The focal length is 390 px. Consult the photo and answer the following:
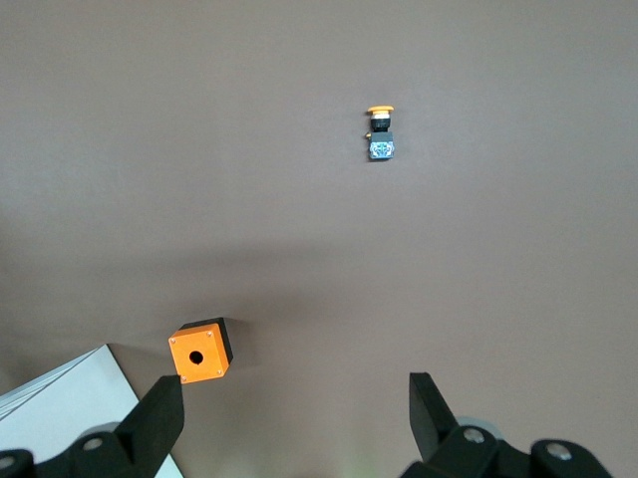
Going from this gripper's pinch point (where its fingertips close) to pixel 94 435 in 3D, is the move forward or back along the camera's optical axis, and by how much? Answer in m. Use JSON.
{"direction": "back", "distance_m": 0.055}

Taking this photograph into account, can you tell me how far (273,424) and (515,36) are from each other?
74.7 cm

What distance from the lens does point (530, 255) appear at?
2.051 ft

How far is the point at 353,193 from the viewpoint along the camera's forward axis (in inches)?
24.32

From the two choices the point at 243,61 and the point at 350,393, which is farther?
the point at 350,393

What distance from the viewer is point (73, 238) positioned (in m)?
0.639

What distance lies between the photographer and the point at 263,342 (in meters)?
0.658

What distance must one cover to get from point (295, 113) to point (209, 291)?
0.323 m

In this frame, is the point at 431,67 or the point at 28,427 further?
the point at 431,67

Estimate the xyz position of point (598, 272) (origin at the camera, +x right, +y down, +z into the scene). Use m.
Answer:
(0.455, 0.052, 0.626)

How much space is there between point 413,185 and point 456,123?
115 millimetres

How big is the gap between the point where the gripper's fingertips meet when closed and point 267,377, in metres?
0.541

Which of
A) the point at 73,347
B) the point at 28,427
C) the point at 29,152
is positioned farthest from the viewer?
the point at 73,347

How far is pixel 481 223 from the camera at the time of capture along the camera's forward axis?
62.0 centimetres

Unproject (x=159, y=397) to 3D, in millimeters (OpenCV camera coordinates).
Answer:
(-56, 54, 131)

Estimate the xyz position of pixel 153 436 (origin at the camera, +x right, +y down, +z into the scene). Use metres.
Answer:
(-0.054, 0.063, 0.123)

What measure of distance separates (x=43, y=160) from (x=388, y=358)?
0.657 meters

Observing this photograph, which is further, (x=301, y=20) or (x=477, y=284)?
(x=477, y=284)

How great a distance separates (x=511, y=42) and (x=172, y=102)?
1.734 ft

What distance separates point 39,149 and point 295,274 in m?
0.462

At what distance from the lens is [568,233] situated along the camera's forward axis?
618mm

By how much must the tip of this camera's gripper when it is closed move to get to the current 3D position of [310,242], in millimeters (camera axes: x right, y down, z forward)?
(-7, -57, 467)

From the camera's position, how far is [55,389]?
1.705 ft

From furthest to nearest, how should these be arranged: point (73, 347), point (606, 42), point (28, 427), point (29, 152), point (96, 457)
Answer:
point (73, 347)
point (29, 152)
point (606, 42)
point (28, 427)
point (96, 457)

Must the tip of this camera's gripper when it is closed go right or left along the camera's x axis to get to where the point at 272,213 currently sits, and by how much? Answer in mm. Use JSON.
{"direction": "left", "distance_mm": 68}

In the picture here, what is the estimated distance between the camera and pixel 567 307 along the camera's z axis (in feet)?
2.088

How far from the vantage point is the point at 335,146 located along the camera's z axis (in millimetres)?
608
